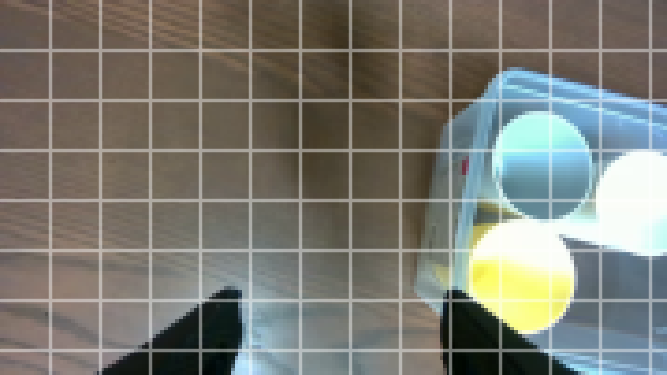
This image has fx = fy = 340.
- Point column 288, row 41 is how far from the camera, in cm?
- 30 centimeters
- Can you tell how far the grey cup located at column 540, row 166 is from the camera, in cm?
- 26 centimeters
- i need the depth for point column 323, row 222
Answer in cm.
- 30 centimeters
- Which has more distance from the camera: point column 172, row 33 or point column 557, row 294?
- point column 172, row 33
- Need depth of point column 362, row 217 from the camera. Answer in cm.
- 30 centimeters
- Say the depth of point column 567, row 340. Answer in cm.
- 32 centimeters
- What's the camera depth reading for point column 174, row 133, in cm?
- 28 centimeters
